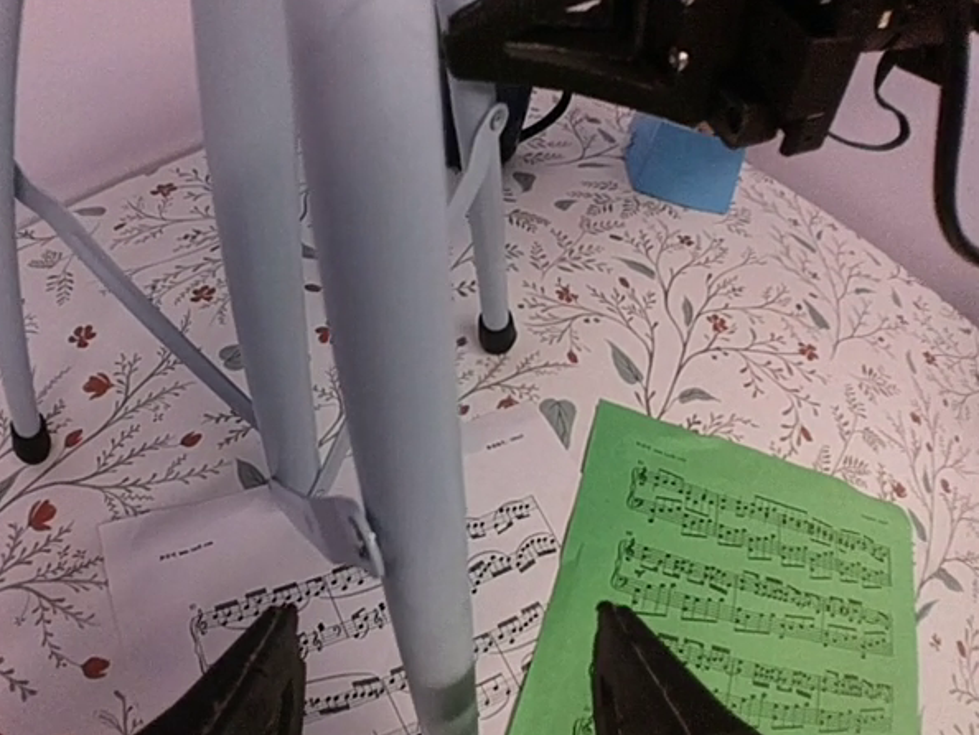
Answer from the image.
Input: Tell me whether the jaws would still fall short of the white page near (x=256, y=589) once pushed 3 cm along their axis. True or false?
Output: true
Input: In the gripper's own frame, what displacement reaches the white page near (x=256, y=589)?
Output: left by 7.4 cm, down by 8.1 cm, forward by 7.5 cm
